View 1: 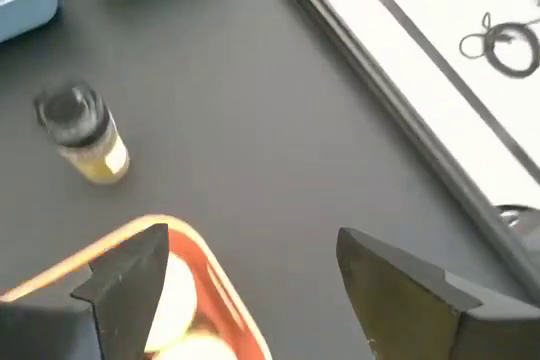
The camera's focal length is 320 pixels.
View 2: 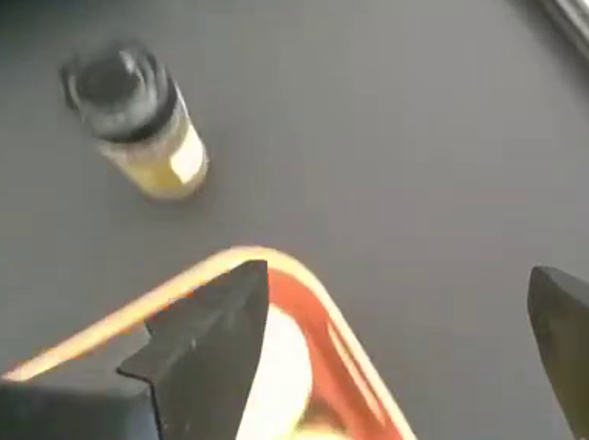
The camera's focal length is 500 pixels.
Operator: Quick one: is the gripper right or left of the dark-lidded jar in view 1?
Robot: right
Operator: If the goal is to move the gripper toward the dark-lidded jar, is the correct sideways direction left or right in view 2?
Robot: left
